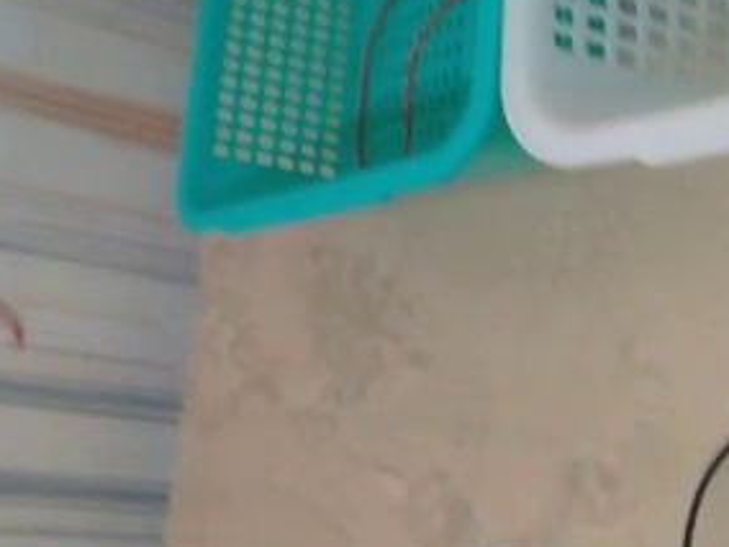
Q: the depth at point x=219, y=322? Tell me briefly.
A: Approximately 73.7 cm.
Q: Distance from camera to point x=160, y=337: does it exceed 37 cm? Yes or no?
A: yes
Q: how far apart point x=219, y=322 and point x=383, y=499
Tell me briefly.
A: Close to 23.4 cm.
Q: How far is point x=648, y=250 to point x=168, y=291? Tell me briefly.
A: 48.7 cm
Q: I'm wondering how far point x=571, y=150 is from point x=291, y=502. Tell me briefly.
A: Around 35.6 cm, point to point.
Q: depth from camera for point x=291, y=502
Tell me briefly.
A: It's roughly 62.5 cm from the lens.
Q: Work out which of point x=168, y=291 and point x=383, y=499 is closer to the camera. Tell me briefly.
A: Point x=383, y=499.
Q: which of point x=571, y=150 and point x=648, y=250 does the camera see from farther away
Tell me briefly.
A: Point x=648, y=250 lies farther out.
